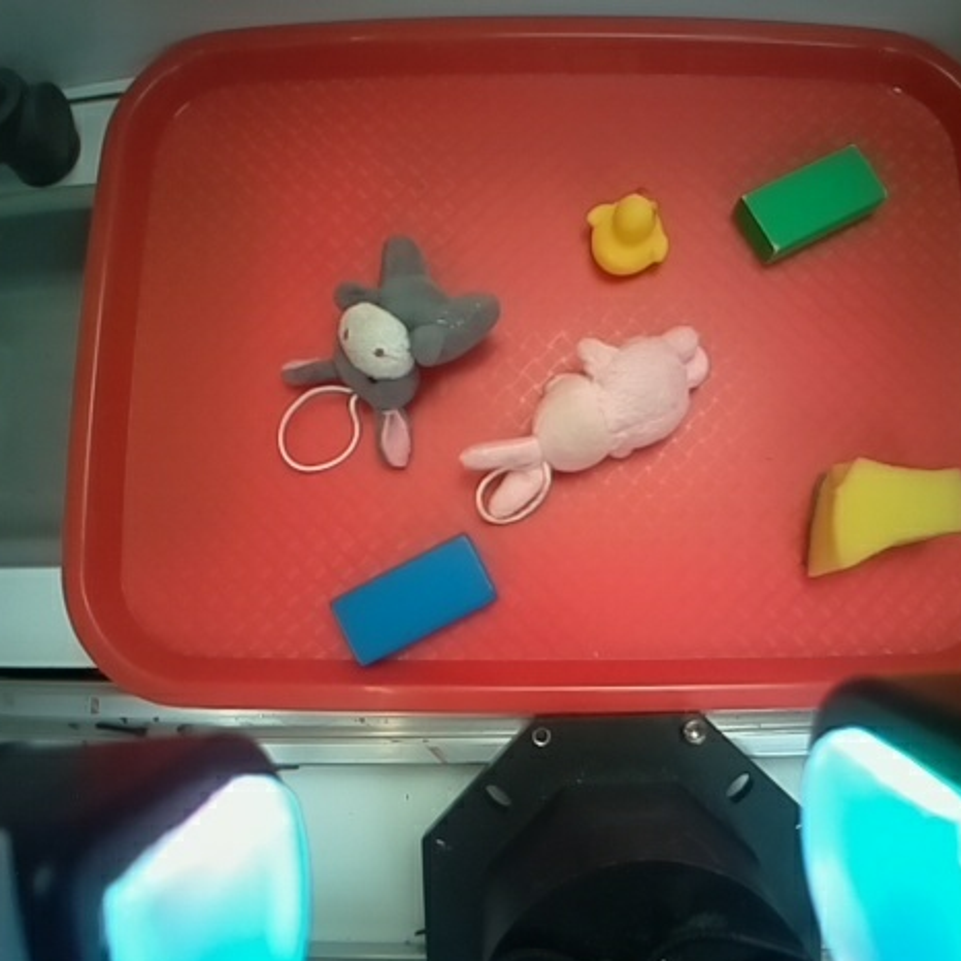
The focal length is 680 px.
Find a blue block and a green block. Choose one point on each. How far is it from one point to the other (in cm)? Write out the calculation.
Blue block: pixel (413, 601), depth ≈ 26.0 cm
Green block: pixel (813, 205), depth ≈ 28.1 cm
Offset across the image ≈ 23.1 cm
Depth offset = 28.1 - 26.0 = 2.1 cm
Straight-line distance = sqrt(offset across the image^2 + depth offset^2) = sqrt(23.1^2 + 2.1^2) = 23.2 cm
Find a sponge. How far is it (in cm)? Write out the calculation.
Position in the image: (883, 516)
Edges: (864, 457), (893, 548)
Size in pixels = sqrt((893 - 864)^2 + (548 - 457)^2) = 96 px
Real size ≈ 3.7 cm
Depth = focal length * real size / size in pixels = 680 * 3.7 / 96 = 26.2 cm
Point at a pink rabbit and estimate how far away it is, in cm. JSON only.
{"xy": [607, 415], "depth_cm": 25.4}
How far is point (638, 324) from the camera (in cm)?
28.5
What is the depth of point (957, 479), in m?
0.263
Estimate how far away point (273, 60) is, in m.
0.283
